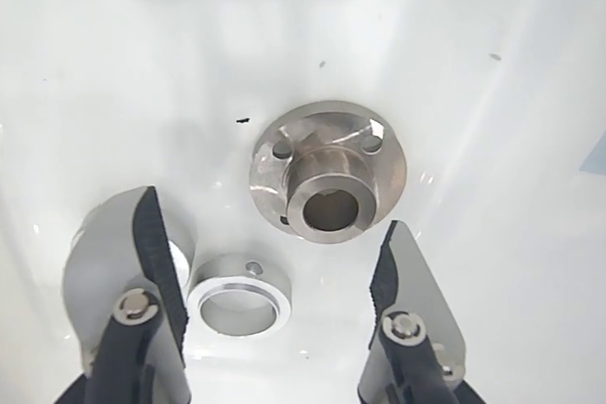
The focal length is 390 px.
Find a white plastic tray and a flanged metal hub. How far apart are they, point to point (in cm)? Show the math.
White plastic tray: at (6, 36), depth ≈ 11.6 cm
Flanged metal hub: at (328, 171), depth ≈ 12.3 cm
Offset across the image ≈ 10.8 cm
Depth offset = 12.3 - 11.6 = 0.7 cm
Straight-line distance = √(offset across the image² + depth offset²) = √(10.8² + 0.7²) = 10.8 cm
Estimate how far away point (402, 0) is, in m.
0.110
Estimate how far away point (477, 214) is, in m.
0.161
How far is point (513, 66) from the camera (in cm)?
12.1
